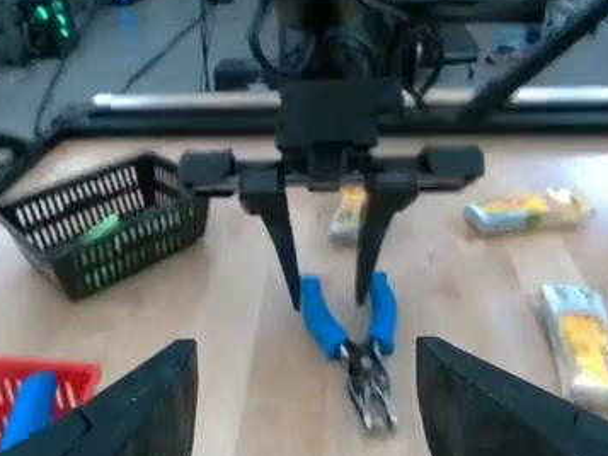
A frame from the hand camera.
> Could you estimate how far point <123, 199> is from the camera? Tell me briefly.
About 50.2 cm.
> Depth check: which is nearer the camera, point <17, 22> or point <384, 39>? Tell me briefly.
Point <384, 39> is closest.
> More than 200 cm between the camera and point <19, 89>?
Yes.
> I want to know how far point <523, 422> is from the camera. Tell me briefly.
About 7.2 cm.
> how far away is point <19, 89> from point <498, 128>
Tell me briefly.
The distance is about 401.3 cm.
